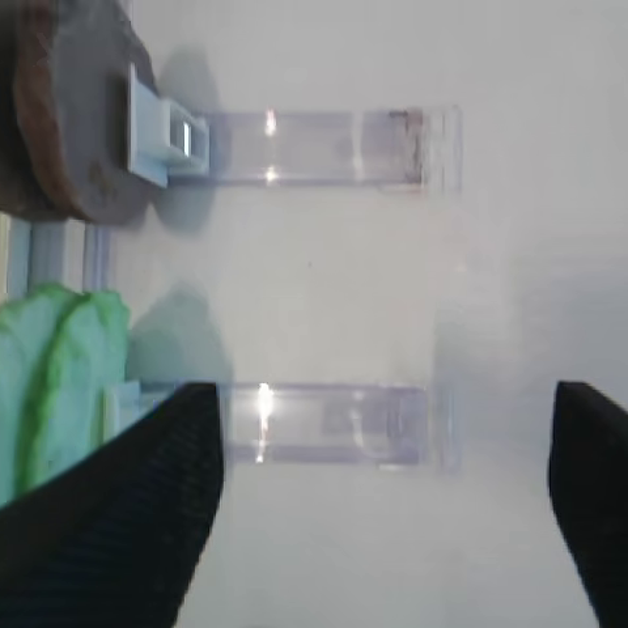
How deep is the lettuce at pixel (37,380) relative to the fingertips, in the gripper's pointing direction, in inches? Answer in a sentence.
The forward distance from the fingertips along the approach axis to the lettuce at pixel (37,380) is 3.2in.
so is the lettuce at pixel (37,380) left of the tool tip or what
yes
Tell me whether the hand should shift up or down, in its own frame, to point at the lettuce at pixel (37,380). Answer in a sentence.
In the gripper frame, the vertical direction toward the lettuce at pixel (37,380) is down.
